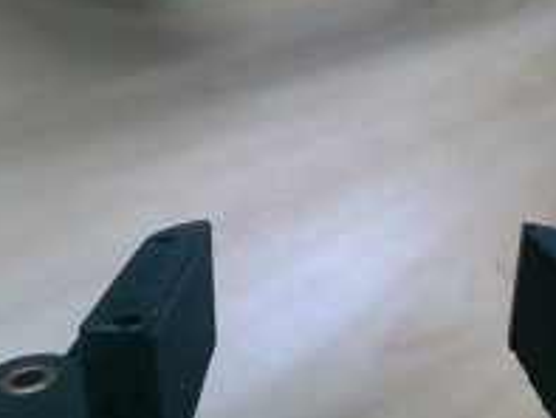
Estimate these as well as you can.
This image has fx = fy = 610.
closer: the surface at <421, 32> or the surface at <145, 391>	The surface at <145, 391>.
distant one of the surface at <486, 15>, the surface at <139, 410>	The surface at <486, 15>.
the surface at <7, 117> camera depth	19.0 cm.
depth of the surface at <328, 218>	18.3 cm.
the surface at <365, 410> range from camera	14.5 cm.
